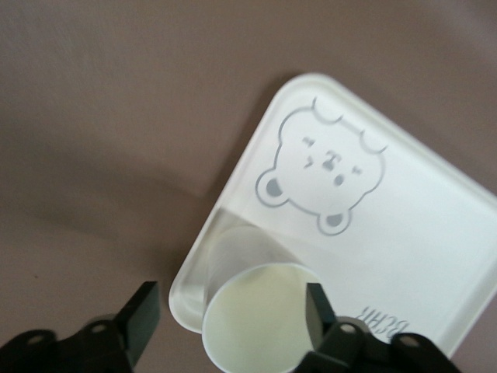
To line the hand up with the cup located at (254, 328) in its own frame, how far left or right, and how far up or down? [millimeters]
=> Go 13 mm right and 32 mm down.
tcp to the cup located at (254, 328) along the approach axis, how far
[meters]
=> 0.032 m.
